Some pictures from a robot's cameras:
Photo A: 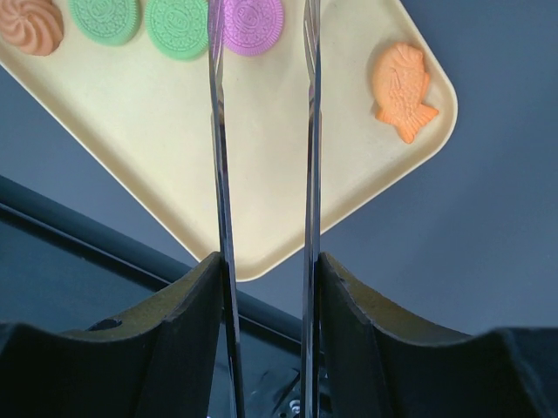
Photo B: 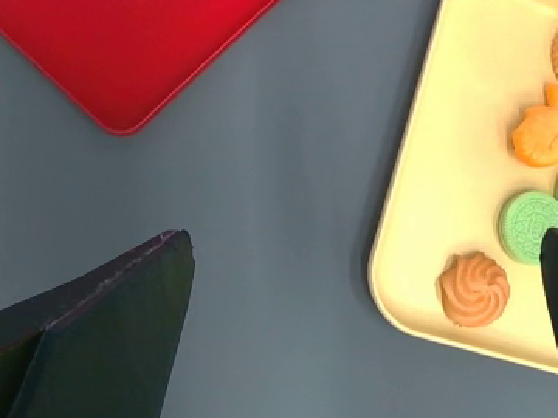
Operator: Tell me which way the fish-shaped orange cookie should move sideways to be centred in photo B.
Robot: Left
